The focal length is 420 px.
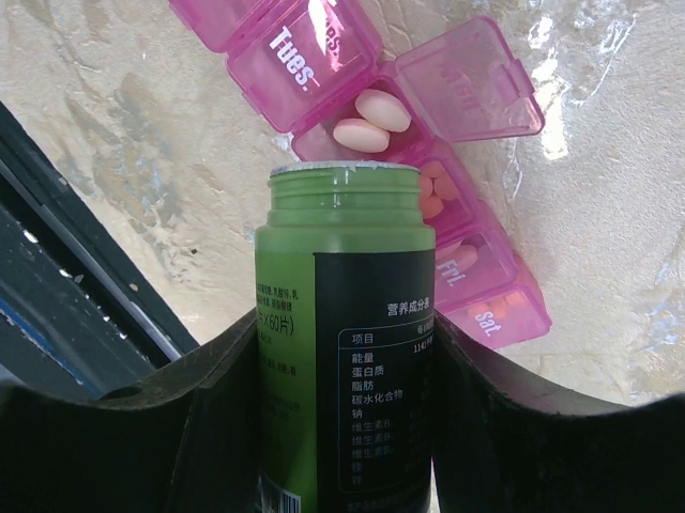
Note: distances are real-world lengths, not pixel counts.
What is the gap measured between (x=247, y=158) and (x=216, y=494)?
119 millimetres

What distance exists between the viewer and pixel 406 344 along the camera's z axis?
100mm

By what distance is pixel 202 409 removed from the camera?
0.233 ft

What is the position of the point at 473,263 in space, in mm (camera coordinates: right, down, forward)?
(43, 0, 147)

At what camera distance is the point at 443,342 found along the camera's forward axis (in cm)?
10.9

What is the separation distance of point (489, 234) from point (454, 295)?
28 millimetres

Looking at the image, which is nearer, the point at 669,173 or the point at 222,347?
the point at 222,347

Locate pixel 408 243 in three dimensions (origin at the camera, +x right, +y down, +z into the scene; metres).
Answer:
(0.013, -0.005, 0.099)

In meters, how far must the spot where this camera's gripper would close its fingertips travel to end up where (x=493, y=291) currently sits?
0.05

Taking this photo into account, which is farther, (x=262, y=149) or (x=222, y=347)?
(x=262, y=149)

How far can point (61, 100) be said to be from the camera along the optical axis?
0.533 feet

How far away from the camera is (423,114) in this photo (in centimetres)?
11.9

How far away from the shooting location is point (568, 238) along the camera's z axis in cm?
15.9

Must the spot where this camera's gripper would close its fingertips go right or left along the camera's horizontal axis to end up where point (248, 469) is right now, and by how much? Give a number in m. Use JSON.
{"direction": "left", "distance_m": 0.024}

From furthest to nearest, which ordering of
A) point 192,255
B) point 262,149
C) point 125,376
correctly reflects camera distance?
point 125,376 → point 192,255 → point 262,149

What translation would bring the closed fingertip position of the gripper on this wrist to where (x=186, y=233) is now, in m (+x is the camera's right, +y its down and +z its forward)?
(-0.074, -0.031, 0.042)

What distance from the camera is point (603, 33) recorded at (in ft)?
0.39

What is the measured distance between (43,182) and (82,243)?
0.118 feet

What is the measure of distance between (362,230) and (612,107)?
95 millimetres

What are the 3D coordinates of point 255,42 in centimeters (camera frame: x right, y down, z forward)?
(-2.6, -6.0, 11.4)

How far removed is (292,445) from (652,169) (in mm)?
141

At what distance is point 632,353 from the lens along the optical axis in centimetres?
18.7

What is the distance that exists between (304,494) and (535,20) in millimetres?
142

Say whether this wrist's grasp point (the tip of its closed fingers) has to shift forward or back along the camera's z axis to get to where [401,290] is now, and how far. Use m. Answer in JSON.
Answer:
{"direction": "back", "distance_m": 0.051}

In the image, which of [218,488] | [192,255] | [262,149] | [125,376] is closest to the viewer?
[218,488]

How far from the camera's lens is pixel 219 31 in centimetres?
11.3

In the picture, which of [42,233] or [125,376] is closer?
[42,233]
